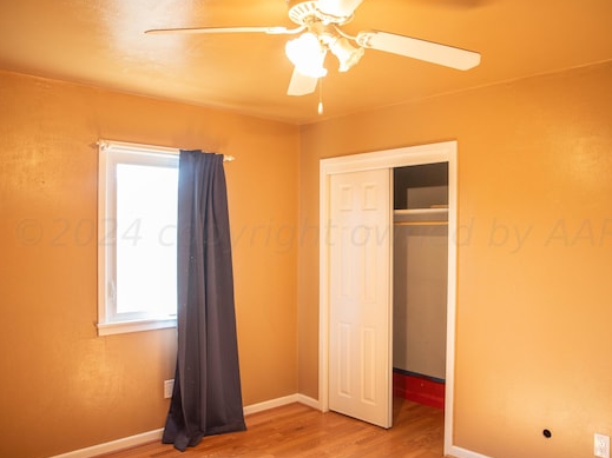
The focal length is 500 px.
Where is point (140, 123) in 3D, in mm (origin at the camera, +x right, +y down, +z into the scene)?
(-1174, -755, 3567)

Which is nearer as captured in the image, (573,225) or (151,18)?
(151,18)

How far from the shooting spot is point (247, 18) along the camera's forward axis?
220cm

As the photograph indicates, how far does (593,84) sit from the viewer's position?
274 centimetres

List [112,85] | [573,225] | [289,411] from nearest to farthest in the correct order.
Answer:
[573,225] < [112,85] < [289,411]

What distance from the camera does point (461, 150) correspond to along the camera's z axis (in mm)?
3321

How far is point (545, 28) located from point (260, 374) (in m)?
3.30

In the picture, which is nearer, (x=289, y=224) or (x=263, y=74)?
(x=263, y=74)

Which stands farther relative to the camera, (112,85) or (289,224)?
(289,224)

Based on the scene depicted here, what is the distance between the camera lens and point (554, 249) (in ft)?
9.45

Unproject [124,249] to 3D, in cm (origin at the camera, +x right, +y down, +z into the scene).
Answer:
(-128, 14, 352)

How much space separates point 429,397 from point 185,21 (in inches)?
145

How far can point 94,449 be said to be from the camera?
3.34 meters

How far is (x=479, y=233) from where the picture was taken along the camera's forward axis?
3.24 metres

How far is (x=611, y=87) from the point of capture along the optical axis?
8.77ft

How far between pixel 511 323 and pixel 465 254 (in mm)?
525

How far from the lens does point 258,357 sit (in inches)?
167

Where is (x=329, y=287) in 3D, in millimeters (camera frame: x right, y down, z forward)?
(205, 509, 4264)

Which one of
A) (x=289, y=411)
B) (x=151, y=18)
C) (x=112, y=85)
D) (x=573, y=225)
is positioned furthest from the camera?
(x=289, y=411)

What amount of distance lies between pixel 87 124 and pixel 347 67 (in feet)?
6.93

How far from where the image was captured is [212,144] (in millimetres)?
3948

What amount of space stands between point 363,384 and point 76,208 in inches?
99.1

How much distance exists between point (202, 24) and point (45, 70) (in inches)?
51.2
